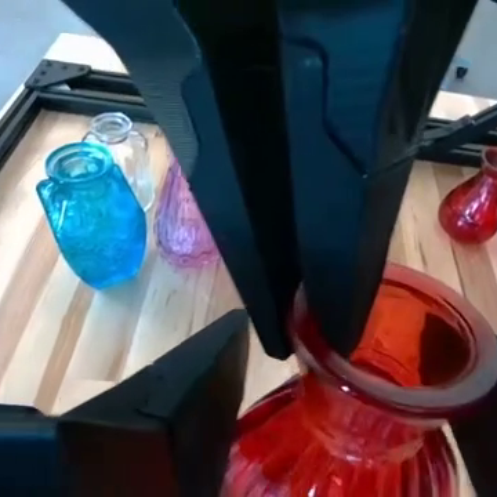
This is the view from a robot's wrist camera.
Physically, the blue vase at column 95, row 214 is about 12.3cm in length.
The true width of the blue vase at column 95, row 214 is 6.6cm.
